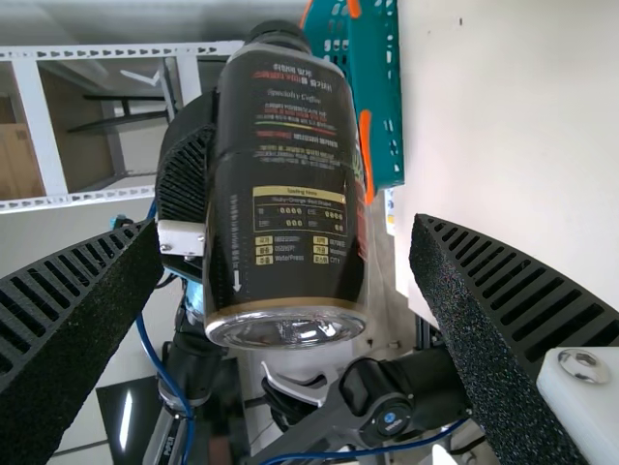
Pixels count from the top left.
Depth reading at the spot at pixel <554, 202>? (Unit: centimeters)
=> 32.6 centimetres.
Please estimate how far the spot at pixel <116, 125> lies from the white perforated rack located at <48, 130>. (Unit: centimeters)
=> 28.5 centimetres.
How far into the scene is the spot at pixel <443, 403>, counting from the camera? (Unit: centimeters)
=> 48.3 centimetres.
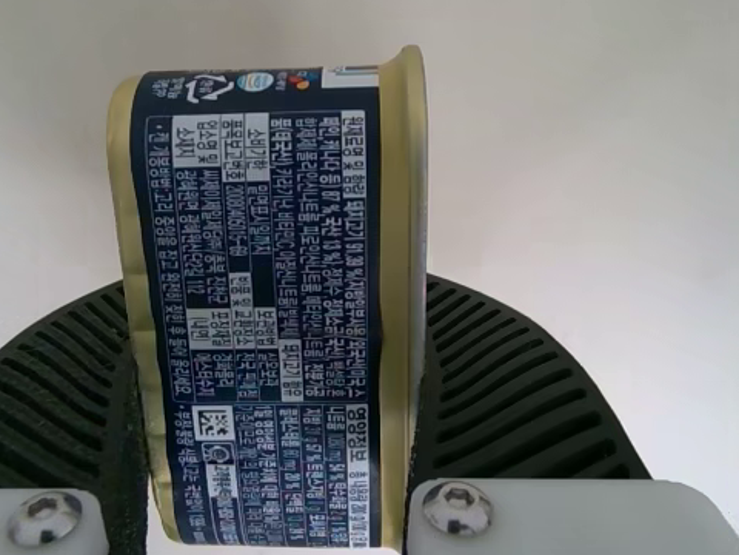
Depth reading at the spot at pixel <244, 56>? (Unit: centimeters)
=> 17.8 centimetres.
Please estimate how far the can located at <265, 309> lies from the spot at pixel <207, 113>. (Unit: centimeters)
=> 3.0 centimetres.
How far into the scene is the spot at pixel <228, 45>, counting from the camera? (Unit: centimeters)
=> 17.8 centimetres.
